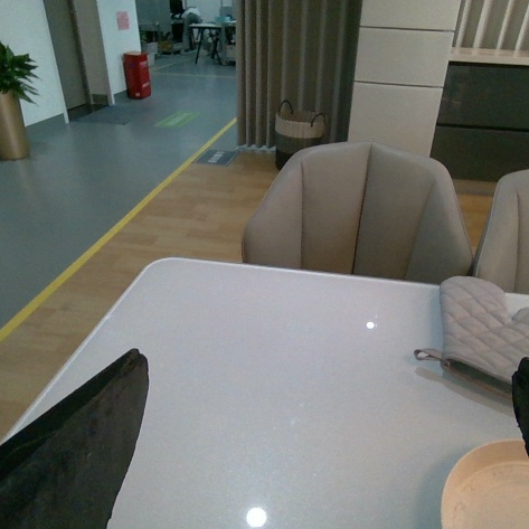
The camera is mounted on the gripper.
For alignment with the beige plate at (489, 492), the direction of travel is right.
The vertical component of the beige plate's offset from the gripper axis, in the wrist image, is 34.5 centimetres down.
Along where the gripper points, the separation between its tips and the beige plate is 19.9 centimetres.
